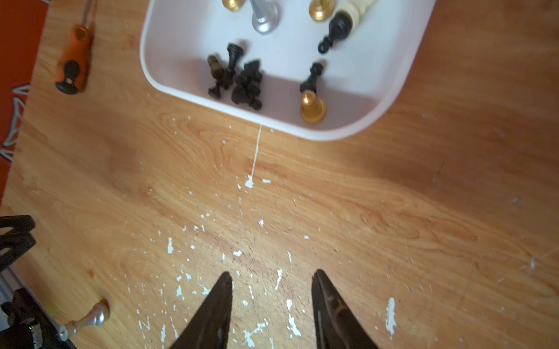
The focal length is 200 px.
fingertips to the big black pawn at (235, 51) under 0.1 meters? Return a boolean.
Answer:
False
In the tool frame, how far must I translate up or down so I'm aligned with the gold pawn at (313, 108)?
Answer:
Up 0.055 meters
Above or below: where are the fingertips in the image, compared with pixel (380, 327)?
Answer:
Above
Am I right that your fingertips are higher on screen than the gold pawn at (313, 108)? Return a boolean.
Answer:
False
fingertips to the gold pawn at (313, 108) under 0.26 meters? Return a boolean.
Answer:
True
